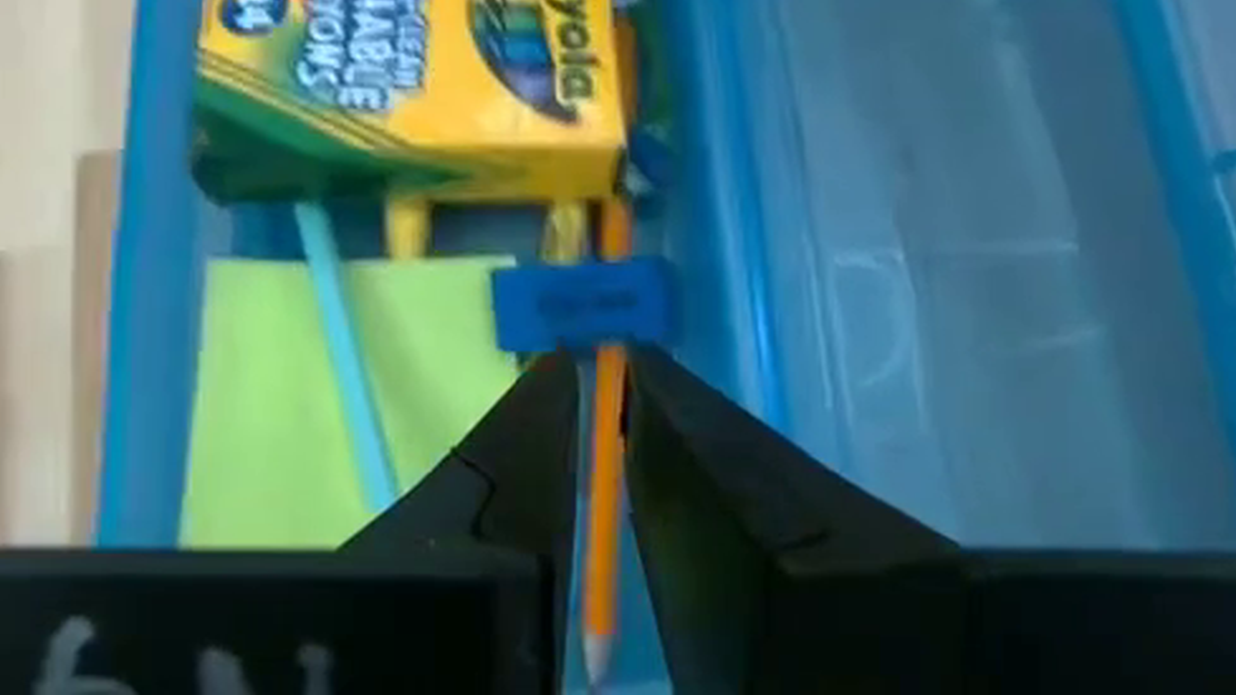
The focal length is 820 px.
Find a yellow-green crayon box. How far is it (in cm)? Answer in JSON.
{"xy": [403, 39], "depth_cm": 18.4}
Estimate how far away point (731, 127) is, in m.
0.206
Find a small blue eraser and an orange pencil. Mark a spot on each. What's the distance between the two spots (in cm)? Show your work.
Small blue eraser: pixel (585, 302), depth ≈ 19.3 cm
Orange pencil: pixel (597, 547), depth ≈ 18.7 cm
Difference in the image plane ≈ 5.6 cm
Depth difference = 19.3 − 18.7 = 0.6 cm
Straight-line distance = √(difference in the image plane² + depth difference²) = √(5.6² + 0.6²) = 5.6 cm
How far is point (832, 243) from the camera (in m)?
0.214
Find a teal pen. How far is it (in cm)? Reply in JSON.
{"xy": [342, 380], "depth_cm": 18.8}
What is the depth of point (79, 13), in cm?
24.9
